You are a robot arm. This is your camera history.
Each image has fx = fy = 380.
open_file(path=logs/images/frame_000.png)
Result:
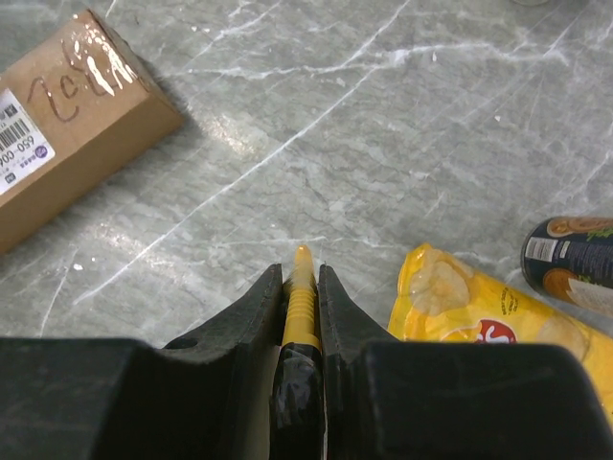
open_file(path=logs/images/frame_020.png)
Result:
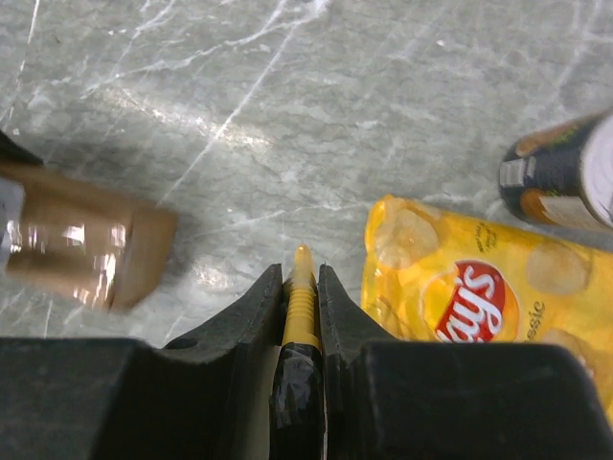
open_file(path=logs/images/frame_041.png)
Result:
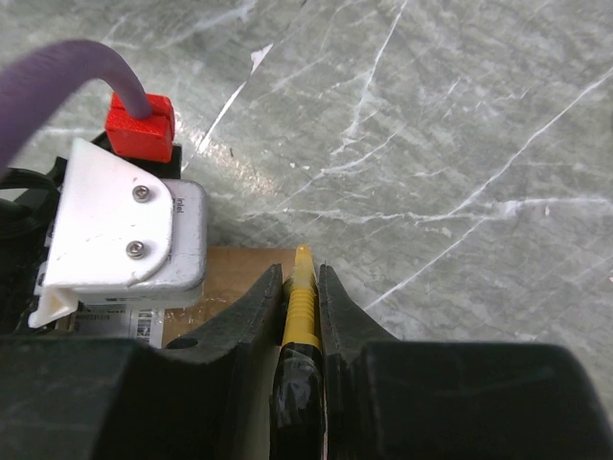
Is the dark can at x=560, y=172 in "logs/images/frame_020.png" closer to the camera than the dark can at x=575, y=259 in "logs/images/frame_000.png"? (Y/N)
Y.
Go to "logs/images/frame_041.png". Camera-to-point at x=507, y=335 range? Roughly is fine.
Around 297 millimetres.
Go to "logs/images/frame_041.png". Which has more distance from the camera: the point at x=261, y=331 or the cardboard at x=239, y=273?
The cardboard at x=239, y=273.
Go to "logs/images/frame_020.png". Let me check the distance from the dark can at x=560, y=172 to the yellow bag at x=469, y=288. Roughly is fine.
Around 98 millimetres.
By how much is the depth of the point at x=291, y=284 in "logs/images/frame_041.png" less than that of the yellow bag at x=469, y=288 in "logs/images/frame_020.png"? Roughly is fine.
133 millimetres.
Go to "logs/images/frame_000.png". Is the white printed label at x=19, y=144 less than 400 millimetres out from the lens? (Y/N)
Y.
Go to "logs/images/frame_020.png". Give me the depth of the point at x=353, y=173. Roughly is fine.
Around 311 millimetres.
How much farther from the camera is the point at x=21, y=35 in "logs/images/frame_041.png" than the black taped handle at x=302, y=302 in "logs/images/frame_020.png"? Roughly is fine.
176 millimetres.
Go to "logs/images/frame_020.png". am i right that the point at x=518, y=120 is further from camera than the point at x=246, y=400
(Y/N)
Y.
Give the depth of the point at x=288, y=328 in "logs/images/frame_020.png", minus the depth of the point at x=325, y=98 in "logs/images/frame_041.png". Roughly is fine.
-196 millimetres.
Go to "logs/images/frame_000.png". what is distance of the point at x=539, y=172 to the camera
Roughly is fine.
Around 332 millimetres.
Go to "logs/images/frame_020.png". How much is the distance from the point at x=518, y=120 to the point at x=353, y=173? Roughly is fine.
Around 138 millimetres.
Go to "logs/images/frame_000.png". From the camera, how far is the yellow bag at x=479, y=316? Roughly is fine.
Around 292 millimetres.
